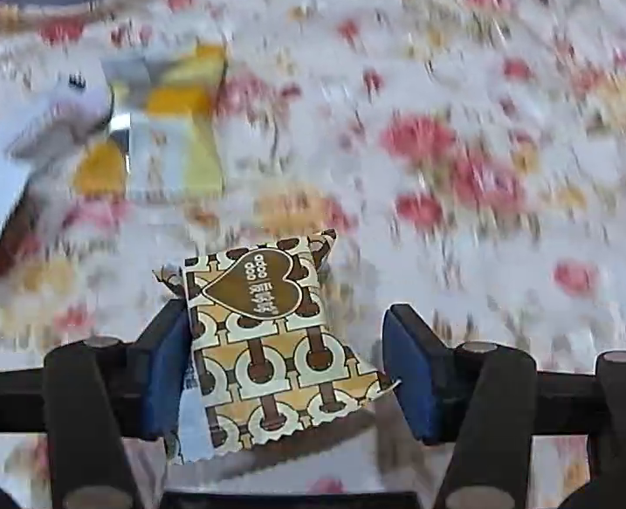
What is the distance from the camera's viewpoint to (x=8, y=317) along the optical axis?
0.192 meters

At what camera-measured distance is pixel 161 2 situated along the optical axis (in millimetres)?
272

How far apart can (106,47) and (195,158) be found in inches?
3.22

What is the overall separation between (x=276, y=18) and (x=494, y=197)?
125 mm

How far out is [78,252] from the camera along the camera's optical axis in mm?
207

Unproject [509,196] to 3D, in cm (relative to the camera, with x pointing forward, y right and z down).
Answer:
(21.9, 6.8, -1.9)

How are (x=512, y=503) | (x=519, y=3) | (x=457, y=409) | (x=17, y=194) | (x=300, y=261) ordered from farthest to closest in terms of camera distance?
(x=519, y=3), (x=17, y=194), (x=300, y=261), (x=457, y=409), (x=512, y=503)

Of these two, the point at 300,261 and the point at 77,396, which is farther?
the point at 300,261

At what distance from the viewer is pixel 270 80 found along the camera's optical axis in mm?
253

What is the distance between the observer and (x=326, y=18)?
0.890ft

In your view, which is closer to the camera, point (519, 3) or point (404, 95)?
point (404, 95)

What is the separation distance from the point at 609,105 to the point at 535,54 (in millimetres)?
41

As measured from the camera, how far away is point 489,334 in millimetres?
189

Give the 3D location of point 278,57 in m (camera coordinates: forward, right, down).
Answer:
(0.260, -0.014, -0.081)

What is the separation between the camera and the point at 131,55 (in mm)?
253

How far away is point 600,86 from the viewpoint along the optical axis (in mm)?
249

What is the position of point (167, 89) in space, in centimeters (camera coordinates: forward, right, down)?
(23.0, -5.4, -6.0)

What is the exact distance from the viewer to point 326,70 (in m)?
0.255

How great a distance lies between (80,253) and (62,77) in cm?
9.0

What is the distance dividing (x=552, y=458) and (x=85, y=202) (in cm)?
17.0

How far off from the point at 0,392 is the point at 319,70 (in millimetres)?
200

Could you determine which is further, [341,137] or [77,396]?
[341,137]

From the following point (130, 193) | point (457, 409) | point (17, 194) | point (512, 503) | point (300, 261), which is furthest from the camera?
point (130, 193)
